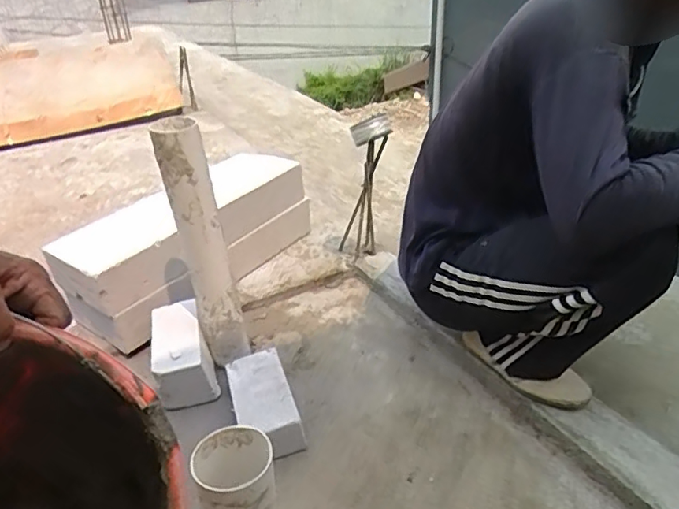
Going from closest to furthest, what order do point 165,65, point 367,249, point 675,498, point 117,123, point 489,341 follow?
point 675,498 → point 489,341 → point 367,249 → point 117,123 → point 165,65

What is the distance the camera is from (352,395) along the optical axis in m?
1.030

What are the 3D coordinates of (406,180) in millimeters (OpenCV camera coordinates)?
(230, -257, 1881)

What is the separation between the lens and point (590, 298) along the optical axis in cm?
70.2

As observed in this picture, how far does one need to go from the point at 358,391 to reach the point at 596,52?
0.691 metres

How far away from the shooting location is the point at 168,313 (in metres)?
1.109

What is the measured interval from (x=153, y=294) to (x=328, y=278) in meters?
0.427

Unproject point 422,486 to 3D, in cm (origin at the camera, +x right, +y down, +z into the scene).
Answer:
(13.2, 36.9, 86.6)

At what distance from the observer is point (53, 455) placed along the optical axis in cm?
51.3

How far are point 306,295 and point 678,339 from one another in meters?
0.800

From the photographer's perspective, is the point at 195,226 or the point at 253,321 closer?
the point at 195,226

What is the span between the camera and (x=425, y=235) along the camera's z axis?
923 millimetres

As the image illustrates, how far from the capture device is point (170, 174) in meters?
0.886

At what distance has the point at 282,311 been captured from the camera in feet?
4.180

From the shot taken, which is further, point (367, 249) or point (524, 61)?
point (367, 249)

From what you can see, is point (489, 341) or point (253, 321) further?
point (253, 321)

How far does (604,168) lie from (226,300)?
0.673m

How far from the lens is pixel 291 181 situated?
1.487m

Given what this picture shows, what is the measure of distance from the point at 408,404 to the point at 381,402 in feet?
0.163

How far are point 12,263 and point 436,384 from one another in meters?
0.829

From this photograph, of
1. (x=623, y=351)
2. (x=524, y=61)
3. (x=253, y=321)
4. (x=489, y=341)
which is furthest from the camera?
(x=253, y=321)

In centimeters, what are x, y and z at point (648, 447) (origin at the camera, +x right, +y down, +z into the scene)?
(48.2, 30.2, 84.9)

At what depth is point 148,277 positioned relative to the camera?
44.46 inches
